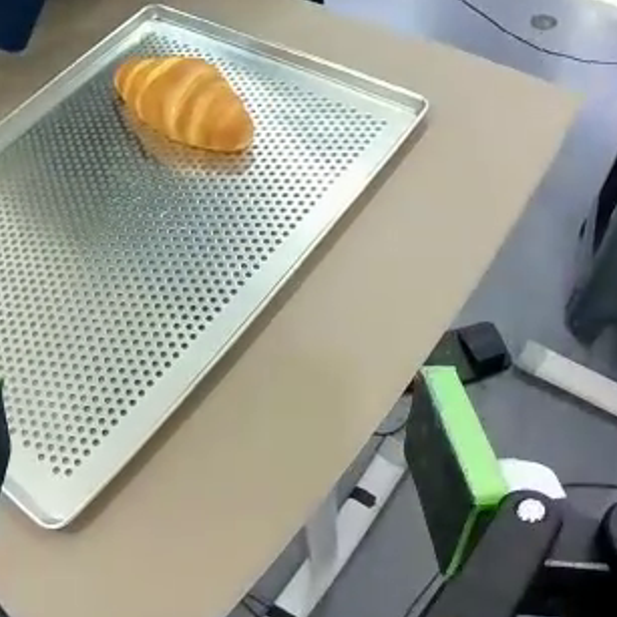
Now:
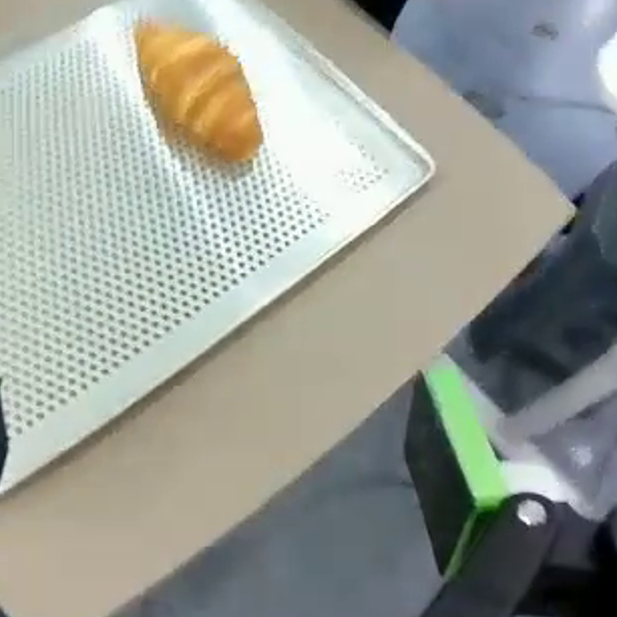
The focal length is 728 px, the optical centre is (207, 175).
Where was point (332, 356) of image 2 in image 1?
[375, 300]
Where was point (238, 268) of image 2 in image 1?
[256, 252]
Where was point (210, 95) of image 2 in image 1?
[193, 99]
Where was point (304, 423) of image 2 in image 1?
[364, 369]
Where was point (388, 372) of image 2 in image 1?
[438, 299]
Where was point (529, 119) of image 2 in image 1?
hidden
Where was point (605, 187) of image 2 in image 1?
out of view
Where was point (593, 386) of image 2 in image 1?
out of view
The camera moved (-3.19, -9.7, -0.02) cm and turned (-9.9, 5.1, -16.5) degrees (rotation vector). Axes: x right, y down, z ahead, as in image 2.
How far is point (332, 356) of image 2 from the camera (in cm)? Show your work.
Match in image 1: (375, 300)
Lens distortion: too large to triangulate
Depth by eye ≈ 46.5 cm
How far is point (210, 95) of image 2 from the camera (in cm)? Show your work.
Match in image 1: (193, 99)
Lens distortion: small
Corrected for the turn = (193, 99) rotated by (9.9, -5.1, 16.5) degrees = (169, -41)
Parallax in y = -41 − 95 = -136 px
Pixels from centre = -41 − 175 = -216 px
Depth = (focal length × move down − pixels from centre × move ahead) ÷ parallax = (728 × (-9.7) − (-216) × (-0.02)) ÷ (-136) = (-7061.6 − 4.32) ÷ (-136) = -7065.92 ÷ (-136) = 52.0 cm
